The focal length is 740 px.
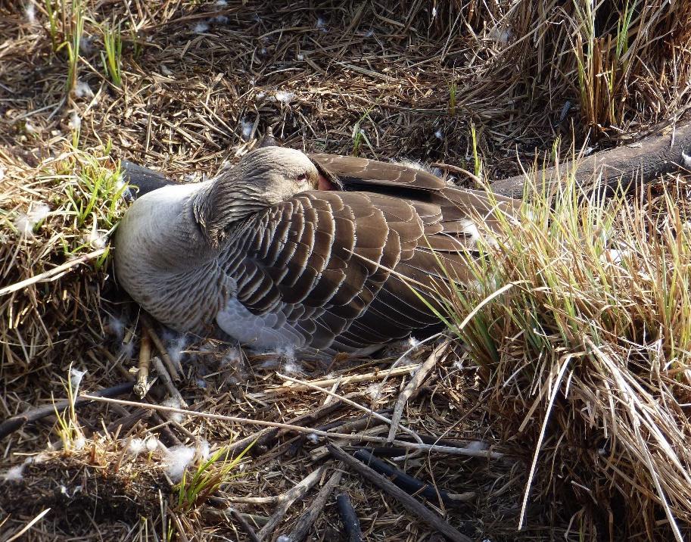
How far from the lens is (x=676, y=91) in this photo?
469 centimetres

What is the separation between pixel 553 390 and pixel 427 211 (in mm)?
1912

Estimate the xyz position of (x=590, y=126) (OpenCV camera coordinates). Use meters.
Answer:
(1.56, -0.92, 4.71)

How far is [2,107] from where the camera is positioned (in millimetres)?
5129

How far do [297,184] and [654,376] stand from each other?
2476 millimetres

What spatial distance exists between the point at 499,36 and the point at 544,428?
375 cm

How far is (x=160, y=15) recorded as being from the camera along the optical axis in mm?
5793

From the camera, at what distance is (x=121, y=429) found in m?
3.55

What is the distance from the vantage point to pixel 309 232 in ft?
12.9

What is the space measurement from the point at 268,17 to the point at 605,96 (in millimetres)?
2677

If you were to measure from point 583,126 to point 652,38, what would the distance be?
0.65 meters

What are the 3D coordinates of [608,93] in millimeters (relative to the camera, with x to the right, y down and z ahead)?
(1617, -1093, 4570)

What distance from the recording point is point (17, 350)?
380 centimetres

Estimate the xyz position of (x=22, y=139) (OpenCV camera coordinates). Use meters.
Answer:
(-2.12, -0.86, 4.88)

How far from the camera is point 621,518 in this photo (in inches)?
105

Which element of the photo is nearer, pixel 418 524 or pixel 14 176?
pixel 418 524

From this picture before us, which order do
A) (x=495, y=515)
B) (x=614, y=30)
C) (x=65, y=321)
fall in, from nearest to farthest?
(x=495, y=515) < (x=65, y=321) < (x=614, y=30)

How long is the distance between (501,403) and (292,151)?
2217 mm

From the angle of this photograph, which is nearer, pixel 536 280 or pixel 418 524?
pixel 536 280

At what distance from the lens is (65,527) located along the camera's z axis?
10.4 feet

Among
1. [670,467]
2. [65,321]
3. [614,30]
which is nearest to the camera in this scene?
[670,467]

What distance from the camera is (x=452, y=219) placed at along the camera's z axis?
13.3 feet

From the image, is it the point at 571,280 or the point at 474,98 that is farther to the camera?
the point at 474,98
